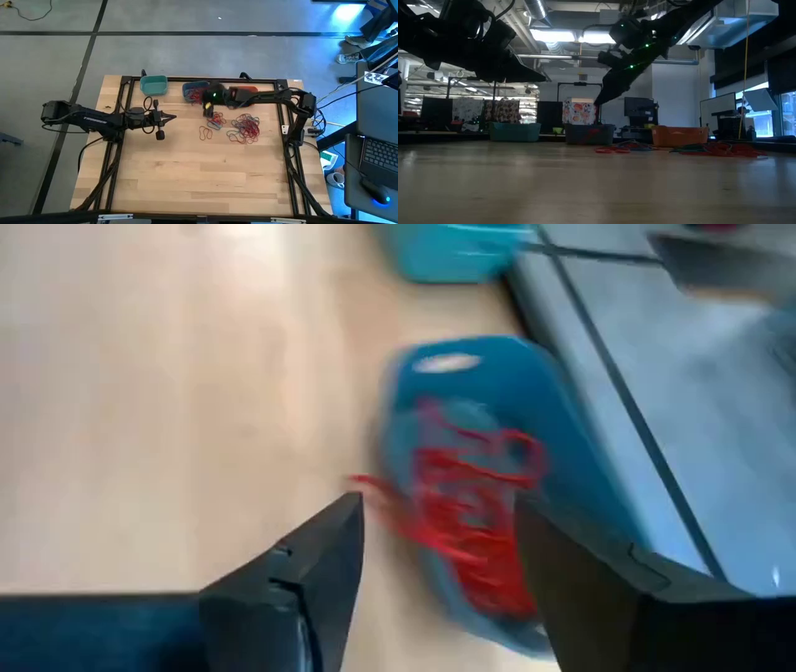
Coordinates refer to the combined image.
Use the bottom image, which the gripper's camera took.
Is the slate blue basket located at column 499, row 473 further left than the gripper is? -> No
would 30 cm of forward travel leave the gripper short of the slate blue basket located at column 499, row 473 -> No
